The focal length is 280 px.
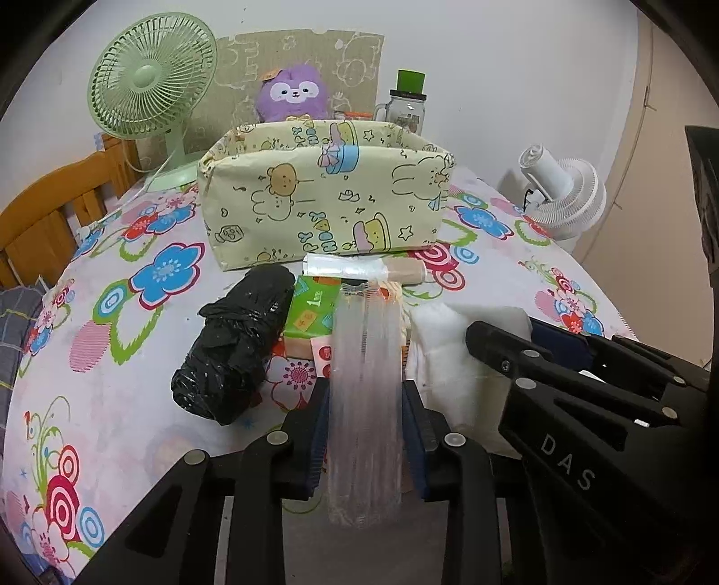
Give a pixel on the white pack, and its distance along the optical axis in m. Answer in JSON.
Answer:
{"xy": [449, 342], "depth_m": 0.126}

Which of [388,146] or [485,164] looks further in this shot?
[485,164]

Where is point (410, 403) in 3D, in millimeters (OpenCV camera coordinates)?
(16, 30, 90)

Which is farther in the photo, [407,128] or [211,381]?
[407,128]

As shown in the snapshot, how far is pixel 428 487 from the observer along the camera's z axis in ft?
0.187

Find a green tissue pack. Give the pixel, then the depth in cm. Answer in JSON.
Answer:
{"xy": [309, 310], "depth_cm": 16.1}

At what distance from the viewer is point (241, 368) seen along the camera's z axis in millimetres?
128

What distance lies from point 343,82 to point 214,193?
0.512m

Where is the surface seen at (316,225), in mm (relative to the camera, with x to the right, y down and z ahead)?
(-35, -68, 201)

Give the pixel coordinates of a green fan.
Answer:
(152, 76)

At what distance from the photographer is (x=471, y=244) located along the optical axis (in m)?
0.276

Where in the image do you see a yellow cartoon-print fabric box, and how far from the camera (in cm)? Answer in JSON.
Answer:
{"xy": [323, 198], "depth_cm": 18.4}

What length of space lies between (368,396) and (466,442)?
46mm

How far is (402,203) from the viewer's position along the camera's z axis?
8.13 inches

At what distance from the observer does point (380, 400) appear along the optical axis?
103 mm

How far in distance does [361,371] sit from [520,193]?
969mm

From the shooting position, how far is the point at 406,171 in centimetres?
18.4

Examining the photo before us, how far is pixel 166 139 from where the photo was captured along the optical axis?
0.327 metres

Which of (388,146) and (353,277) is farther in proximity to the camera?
(388,146)

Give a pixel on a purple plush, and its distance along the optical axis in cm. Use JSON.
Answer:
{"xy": [291, 94], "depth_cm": 37.1}

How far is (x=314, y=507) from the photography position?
0.110m
